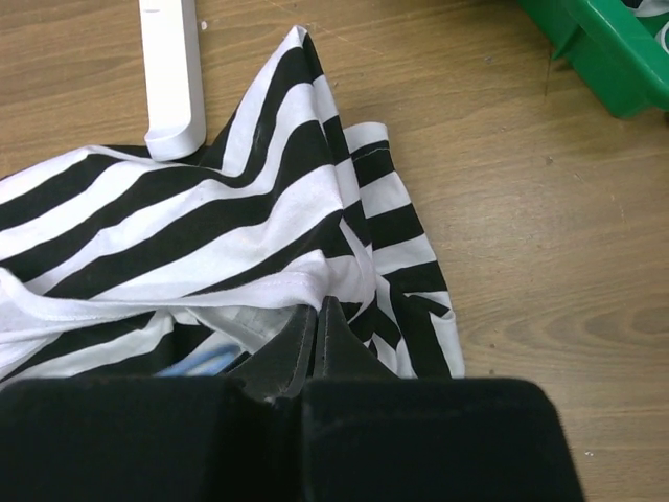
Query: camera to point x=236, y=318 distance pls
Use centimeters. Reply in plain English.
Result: From where the picture was taken, point x=236, y=318 is about 17.7 cm away.
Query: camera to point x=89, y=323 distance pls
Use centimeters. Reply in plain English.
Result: From where the picture was taken, point x=89, y=323 is about 21.0 cm away.
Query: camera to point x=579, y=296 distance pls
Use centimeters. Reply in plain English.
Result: From where the picture was taken, point x=579, y=296 is about 22.3 cm away.
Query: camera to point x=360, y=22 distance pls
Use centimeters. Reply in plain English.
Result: From where the picture was taken, point x=360, y=22 is about 25.3 cm away.
